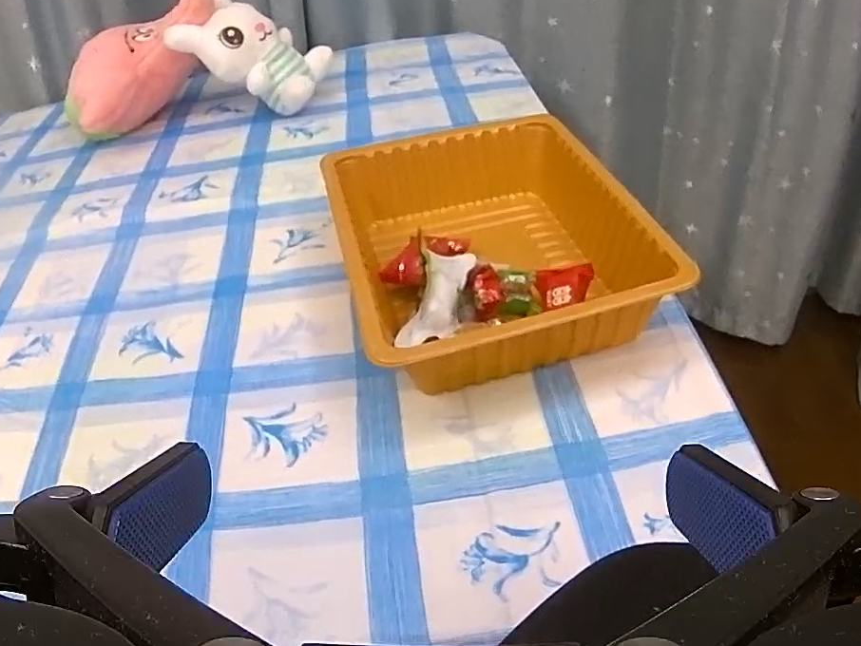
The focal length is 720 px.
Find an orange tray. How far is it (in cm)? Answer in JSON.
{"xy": [517, 186], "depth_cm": 63.9}
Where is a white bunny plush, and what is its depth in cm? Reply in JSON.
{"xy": [238, 45], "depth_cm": 75.8}
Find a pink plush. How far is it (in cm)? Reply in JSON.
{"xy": [126, 75], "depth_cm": 76.8}
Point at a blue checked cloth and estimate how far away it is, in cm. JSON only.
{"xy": [79, 306], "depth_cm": 56.5}
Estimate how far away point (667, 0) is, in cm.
110.6
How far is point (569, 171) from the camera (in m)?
0.580
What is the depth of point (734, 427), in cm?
41.0
